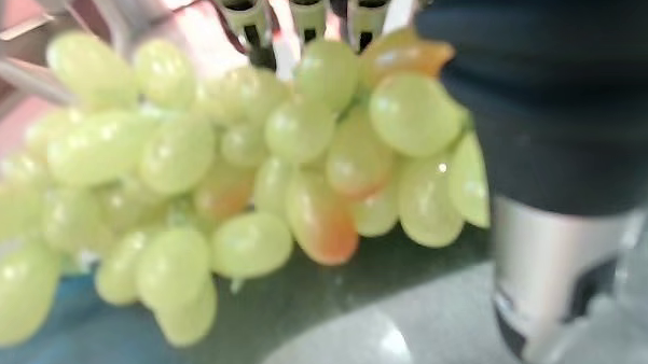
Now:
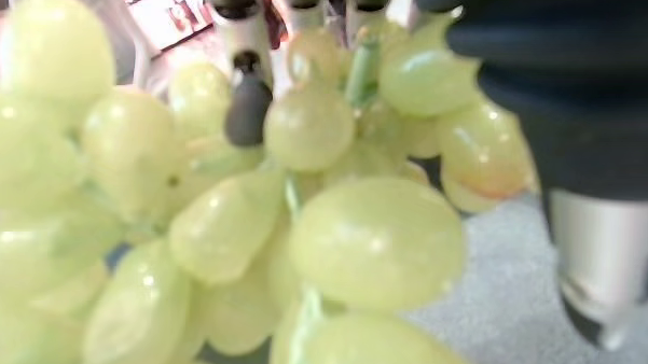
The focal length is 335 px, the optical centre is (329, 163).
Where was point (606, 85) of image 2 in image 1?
on the gripper
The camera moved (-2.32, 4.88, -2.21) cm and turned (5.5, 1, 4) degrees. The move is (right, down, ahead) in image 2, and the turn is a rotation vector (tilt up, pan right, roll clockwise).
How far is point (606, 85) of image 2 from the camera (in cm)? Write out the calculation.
In image 1: it moves with the camera, so can't triangulate
Depth ≈ 4.6 cm
